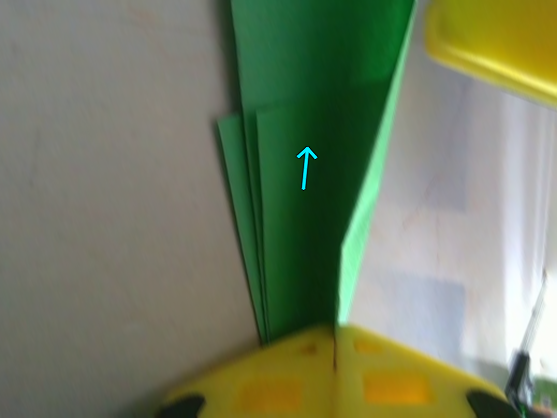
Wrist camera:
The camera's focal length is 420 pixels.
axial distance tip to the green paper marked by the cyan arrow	0.012 m
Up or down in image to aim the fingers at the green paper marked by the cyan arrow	up
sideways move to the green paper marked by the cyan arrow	left 0.006 m
